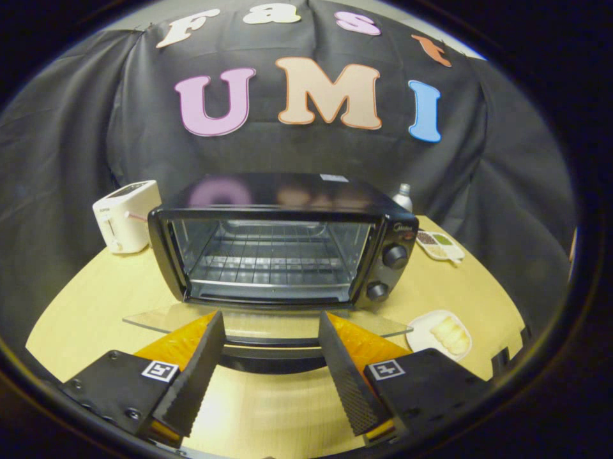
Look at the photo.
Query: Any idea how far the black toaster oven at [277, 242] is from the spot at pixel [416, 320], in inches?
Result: approximately 13.0 inches
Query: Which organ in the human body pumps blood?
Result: The heart
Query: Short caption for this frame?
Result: Gripper facing an open toaster oven
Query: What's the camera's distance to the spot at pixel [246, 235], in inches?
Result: approximately 17.2 inches
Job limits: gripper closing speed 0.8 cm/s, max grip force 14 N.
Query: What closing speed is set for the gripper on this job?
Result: 0.8 cm/s
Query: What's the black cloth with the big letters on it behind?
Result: The table and the oven
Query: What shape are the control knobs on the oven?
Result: The knobs are round.
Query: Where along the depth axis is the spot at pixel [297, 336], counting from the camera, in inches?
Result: approximately 10.8 inches
